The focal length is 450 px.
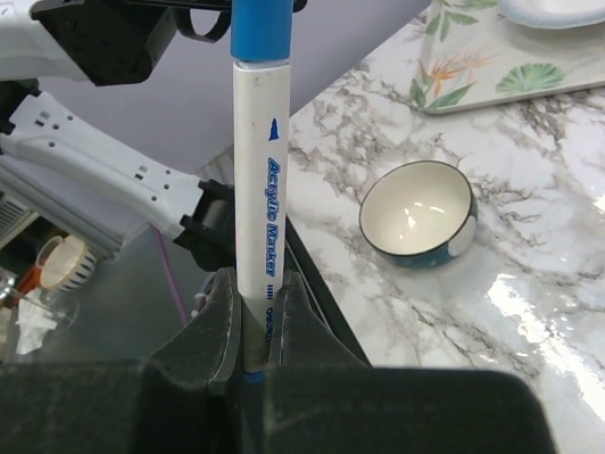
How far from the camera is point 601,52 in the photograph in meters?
0.497

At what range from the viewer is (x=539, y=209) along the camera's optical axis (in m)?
0.444

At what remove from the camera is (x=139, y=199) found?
45.3 cm

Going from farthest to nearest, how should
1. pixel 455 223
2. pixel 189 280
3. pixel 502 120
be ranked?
pixel 189 280
pixel 502 120
pixel 455 223

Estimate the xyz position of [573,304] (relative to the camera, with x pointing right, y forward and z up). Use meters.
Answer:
(0.229, 0.385, -0.065)

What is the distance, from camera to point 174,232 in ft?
1.564

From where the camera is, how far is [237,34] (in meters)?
0.087

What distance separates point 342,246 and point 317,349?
0.466 meters

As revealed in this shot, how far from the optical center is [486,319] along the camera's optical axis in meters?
0.414

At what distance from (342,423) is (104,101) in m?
0.732

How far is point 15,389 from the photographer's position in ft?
0.106

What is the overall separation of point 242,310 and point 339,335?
15.50 inches

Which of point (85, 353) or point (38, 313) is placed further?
point (38, 313)

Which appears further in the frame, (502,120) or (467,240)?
(502,120)

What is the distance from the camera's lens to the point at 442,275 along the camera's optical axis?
0.459 metres

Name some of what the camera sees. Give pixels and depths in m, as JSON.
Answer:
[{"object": "small white bowl", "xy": [417, 213], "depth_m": 0.491}, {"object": "white-barrelled pen", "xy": [263, 198], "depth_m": 0.102}, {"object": "blue pen cap", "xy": [263, 5], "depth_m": 0.083}]

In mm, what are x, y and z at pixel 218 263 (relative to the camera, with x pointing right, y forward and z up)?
(-96, 507, -41)

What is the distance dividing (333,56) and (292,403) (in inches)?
30.65
